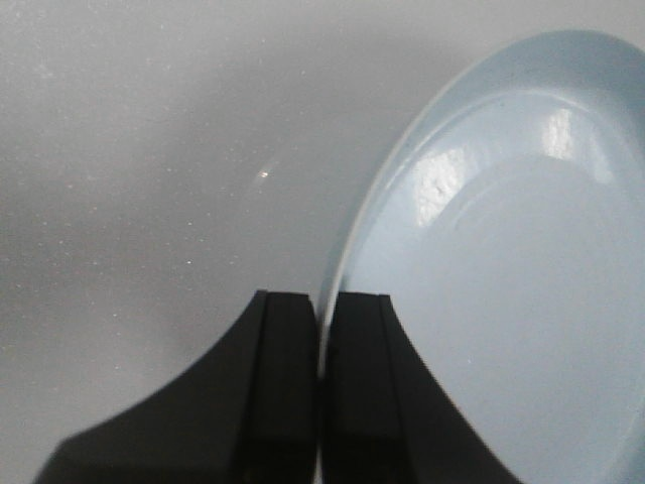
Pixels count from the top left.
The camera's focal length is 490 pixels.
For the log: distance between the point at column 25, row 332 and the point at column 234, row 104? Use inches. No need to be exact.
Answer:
4 in
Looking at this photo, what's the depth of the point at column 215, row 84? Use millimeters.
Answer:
179 mm
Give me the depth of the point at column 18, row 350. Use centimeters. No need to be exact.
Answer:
16 cm
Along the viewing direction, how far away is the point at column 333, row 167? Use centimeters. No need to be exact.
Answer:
19 cm
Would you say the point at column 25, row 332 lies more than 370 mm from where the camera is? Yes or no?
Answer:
no
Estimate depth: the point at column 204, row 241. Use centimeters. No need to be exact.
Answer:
18 cm
